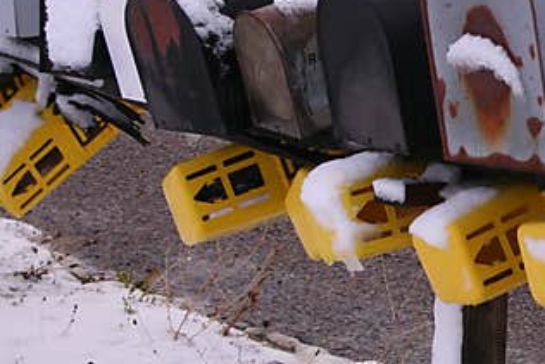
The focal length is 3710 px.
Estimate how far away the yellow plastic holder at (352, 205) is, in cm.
589.1
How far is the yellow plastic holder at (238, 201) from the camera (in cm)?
651.2
